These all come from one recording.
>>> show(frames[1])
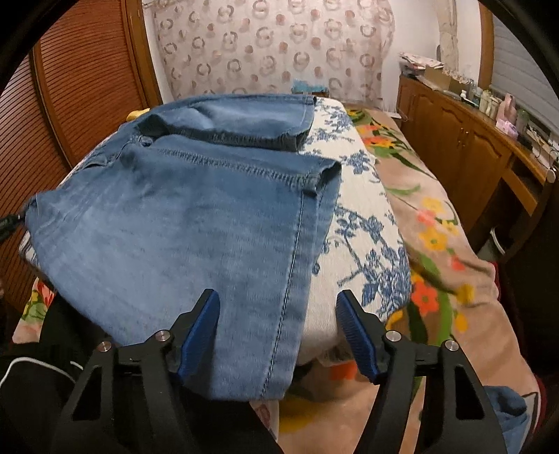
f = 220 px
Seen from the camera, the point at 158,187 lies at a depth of 8.4 inches.
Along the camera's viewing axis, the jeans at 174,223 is 7.1 inches out.
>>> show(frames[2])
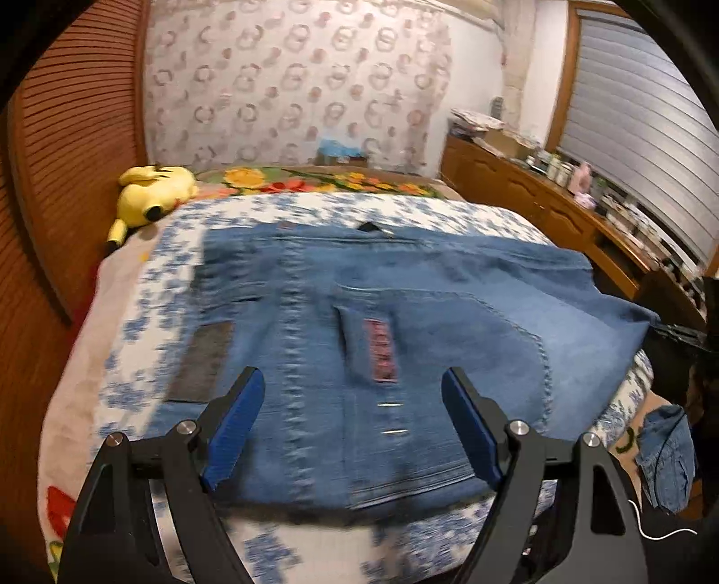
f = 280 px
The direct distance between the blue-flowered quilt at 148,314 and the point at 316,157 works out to 79.0 inches.
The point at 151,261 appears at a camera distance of 9.9 inches.
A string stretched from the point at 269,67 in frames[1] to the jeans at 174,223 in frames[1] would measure 82.9 inches.
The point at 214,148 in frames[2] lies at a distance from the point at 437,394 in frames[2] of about 83.8 inches.
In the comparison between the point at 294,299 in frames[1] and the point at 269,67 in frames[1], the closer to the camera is the point at 294,299 in frames[1].
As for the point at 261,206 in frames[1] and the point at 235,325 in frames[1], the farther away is the point at 261,206 in frames[1].
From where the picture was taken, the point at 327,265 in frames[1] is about 5.8 inches away.
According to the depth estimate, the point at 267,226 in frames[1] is 6.5 inches from the camera.
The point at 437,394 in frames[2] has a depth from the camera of 6.5 inches.
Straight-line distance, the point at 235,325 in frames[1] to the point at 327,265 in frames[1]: 2.9 inches.
